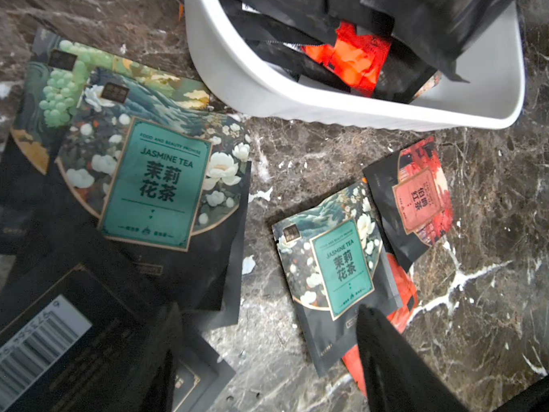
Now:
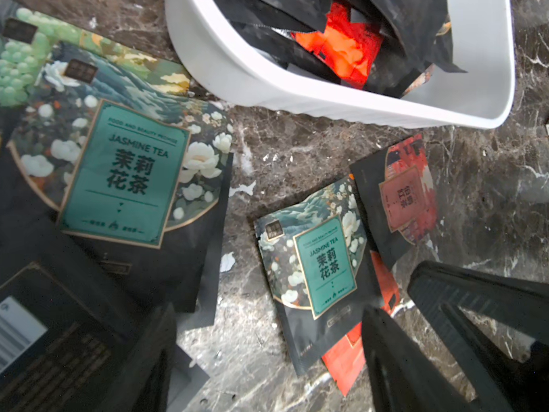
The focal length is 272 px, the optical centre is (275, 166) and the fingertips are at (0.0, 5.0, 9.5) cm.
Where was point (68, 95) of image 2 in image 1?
[105, 115]
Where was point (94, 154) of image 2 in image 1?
[128, 166]
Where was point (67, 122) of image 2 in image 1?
[104, 138]
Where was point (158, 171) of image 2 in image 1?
[184, 180]
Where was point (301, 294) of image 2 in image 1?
[319, 295]
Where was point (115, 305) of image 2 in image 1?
[150, 304]
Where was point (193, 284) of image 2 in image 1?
[218, 285]
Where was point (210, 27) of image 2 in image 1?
[228, 46]
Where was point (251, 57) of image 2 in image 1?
[264, 71]
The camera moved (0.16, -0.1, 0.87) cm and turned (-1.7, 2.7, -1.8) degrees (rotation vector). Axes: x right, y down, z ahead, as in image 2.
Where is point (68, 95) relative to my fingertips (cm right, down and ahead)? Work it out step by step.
Same point in image 1: (105, 115)
Lens distortion: small
Corrected for the turn = (105, 115) rotated by (1.7, -2.7, 1.8) degrees = (87, 99)
Shift in x = 87 - 68 = 19 px
Pixels from centre = 87 - 275 = -188 px
Depth = (focal length * move right - pixels from centre * move ahead) / shift = (272 * 0.16 - (-188) * 0.87) / 19 = (43.52 - (-163.56)) / 19 = 207.08 / 19 = 10.9 cm
Right of the camera ~ -8.3 cm
Down from the camera ~ -2.6 cm
Offset = (right, down, depth) - fingertips = (-8.3, -2.6, 10.9) - (0.0, 5.0, 9.5) = (-8.3, -7.6, 1.4) cm
Between the fingers? no
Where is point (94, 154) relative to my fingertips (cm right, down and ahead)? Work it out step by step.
Same point in image 1: (128, 166)
Lens distortion: small
Corrected for the turn = (128, 166) rotated by (1.7, -2.7, 1.8) degrees = (111, 153)
Shift in x = 111 - 94 = 17 px
Pixels from centre = 111 - 275 = -164 px
Depth = (focal length * move right - pixels from centre * move ahead) / shift = (272 * 0.16 - (-164) * 0.87) / 17 = (43.52 - (-142.68)) / 17 = 186.2 / 17 = 11.0 cm
Right of the camera = (x - centre x) * depth / focal length = (94 - 275) * 11.0 / 272 = -7.3 cm
Down from the camera = (y - centre y) * depth / focal length = (154 - 166) * 11.0 / 272 = -0.5 cm
Offset = (right, down, depth) - fingertips = (-7.3, -0.5, 11.0) - (0.0, 5.0, 9.5) = (-7.3, -5.5, 1.5) cm
Between the fingers? no
